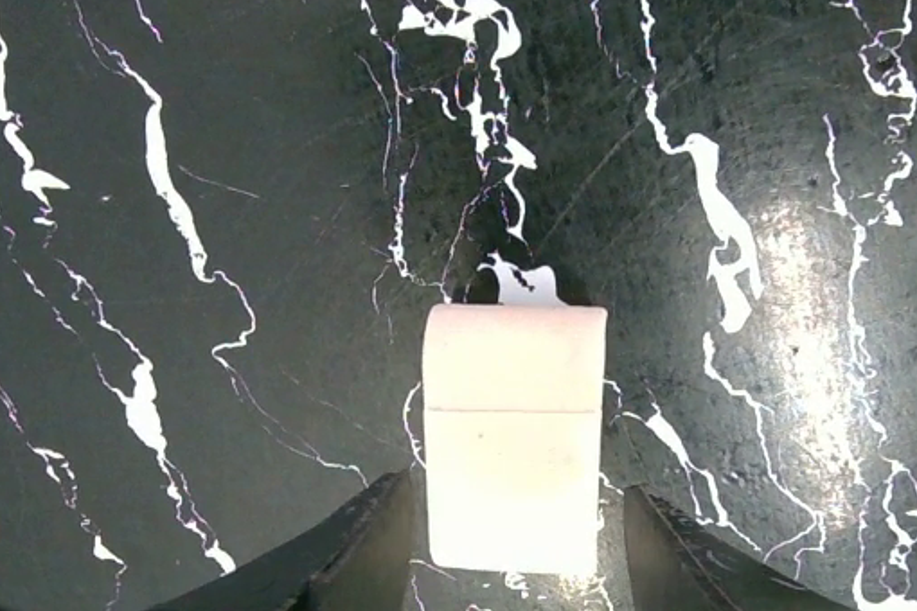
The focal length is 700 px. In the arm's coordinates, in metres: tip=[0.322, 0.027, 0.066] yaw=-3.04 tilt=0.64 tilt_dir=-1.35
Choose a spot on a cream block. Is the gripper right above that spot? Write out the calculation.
Cream block: at (511, 435)
Going straight down, the gripper lands at: (529, 468)
Gap right in the picture ≈ -0.005 m
Gap up in the picture ≈ 0.009 m
Picture right, in the arm's axes = (cos(yaw), sin(yaw)) = (cos(-3.04), sin(-3.04)) = (-0.995, -0.101)
Picture up, in the arm's axes = (-sin(yaw), cos(yaw)) = (0.101, -0.995)
Move = gap right × picture right + gap up × picture up = -0.005 × (-0.995, -0.101) + 0.009 × (0.101, -0.995) = (0.006, -0.008) m
Target = tip + move = (0.322, 0.027) + (0.006, -0.008) = (0.328, 0.019) m
Distance to move = √(0.006² + (-0.008)²) = 0.010 m
Lined up (within 0.02 m)? 0.010 < 0.02, so yes
